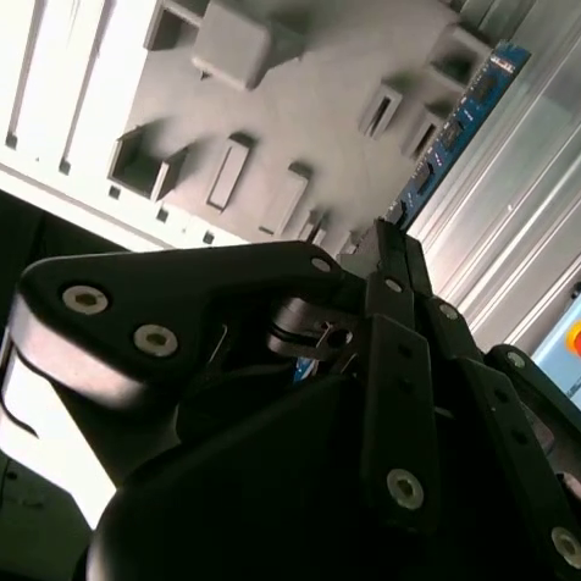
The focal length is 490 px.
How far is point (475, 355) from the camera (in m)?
0.12
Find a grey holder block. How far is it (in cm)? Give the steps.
Position in the image: (381, 109)
Edge pixels: (366, 134), (393, 89)
Size in the image = √((393 − 366)² + (134 − 89)²) = 52 px
Real size ≈ 3.4 cm
Distance from the camera = focal length × real size / size in the image = 490 × 3.4 / 52 = 32.0 cm
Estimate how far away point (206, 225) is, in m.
0.39
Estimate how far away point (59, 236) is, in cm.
121.2
